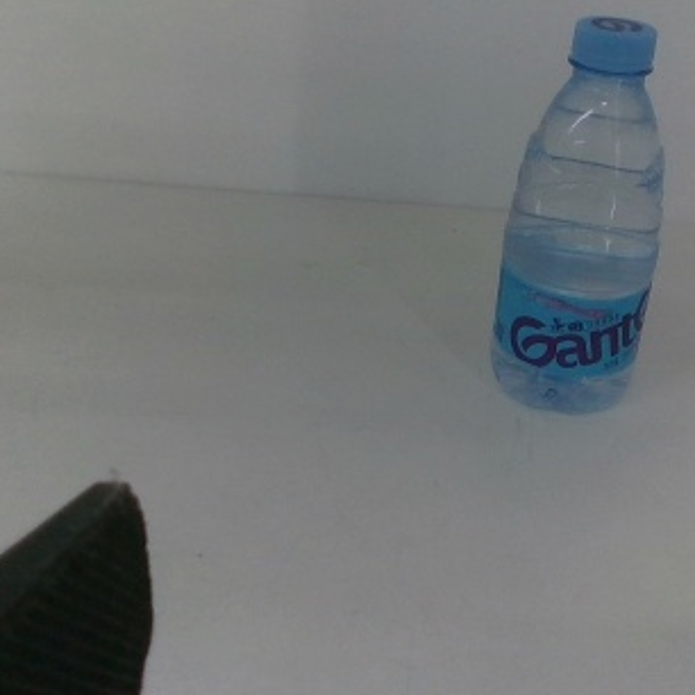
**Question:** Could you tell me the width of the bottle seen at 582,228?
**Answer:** Just about 2.4 in.

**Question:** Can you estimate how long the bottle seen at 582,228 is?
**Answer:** Around 6.3 in long.

